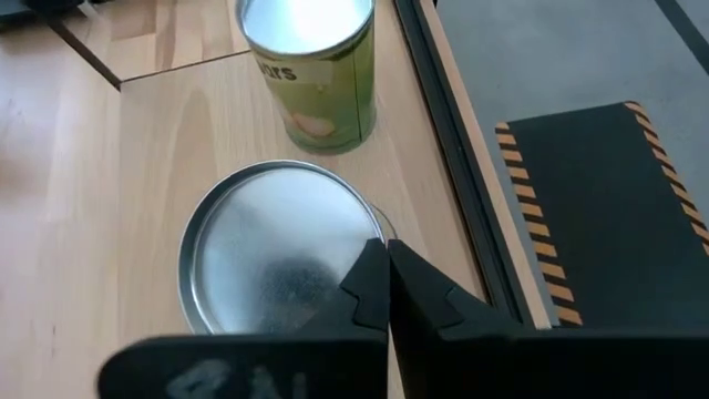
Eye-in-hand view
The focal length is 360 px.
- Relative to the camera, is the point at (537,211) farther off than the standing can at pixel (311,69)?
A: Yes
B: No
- A
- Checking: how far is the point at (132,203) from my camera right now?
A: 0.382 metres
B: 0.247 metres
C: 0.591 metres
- B
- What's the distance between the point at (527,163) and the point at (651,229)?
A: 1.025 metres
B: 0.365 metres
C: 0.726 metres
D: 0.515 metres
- B
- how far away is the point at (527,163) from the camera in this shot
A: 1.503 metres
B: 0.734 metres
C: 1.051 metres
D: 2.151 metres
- C
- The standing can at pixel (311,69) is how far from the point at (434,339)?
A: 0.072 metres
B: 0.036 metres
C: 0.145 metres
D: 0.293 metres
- C
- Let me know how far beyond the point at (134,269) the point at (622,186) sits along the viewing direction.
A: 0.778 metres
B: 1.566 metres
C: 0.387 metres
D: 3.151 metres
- A
